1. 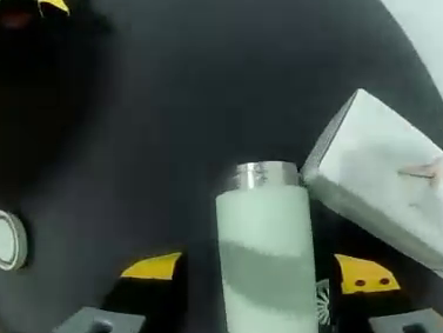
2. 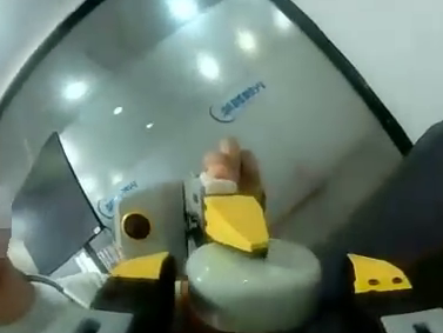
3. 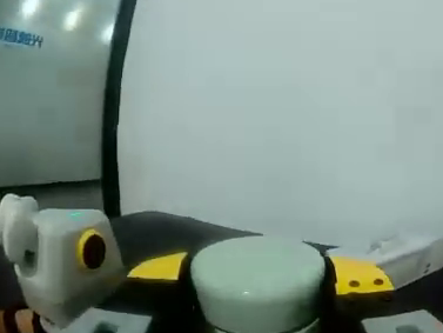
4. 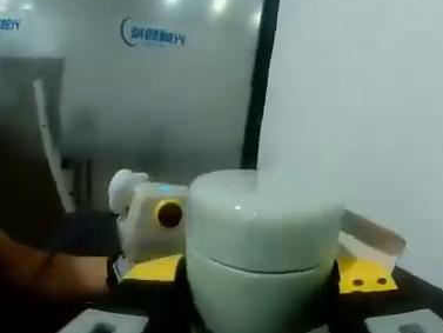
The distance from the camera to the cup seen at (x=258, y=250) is 73 mm.
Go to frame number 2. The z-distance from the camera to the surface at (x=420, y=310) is 49 mm.
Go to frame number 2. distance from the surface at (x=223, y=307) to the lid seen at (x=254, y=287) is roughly 14 mm
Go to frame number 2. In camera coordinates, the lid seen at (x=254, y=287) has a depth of 82 mm.
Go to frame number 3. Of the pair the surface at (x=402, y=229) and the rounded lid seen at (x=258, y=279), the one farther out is the surface at (x=402, y=229).
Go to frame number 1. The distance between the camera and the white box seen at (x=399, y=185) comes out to 123 mm.
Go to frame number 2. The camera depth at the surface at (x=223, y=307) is 82 mm.
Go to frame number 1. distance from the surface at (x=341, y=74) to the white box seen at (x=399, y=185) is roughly 141 mm
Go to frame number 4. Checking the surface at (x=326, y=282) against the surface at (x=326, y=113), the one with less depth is the surface at (x=326, y=282).
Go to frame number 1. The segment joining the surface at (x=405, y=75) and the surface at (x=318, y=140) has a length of 152 mm.
